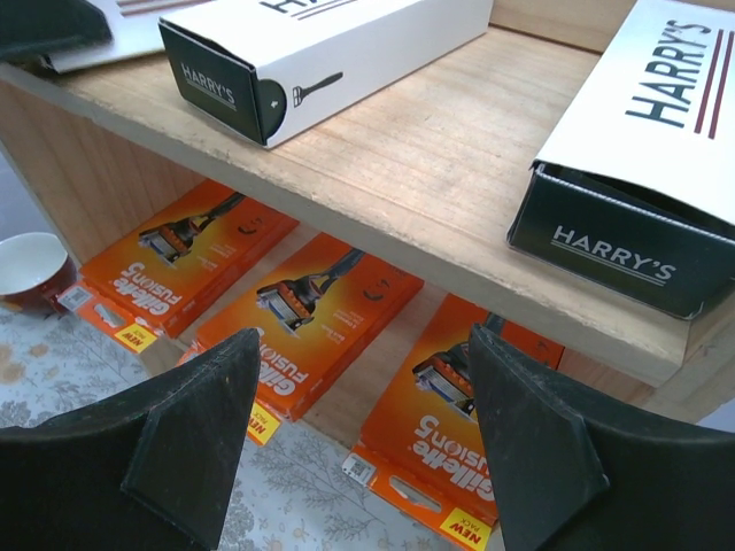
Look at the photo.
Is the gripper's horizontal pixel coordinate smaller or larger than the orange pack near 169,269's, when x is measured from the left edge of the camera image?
Larger

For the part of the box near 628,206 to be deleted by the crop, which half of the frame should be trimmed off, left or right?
Right

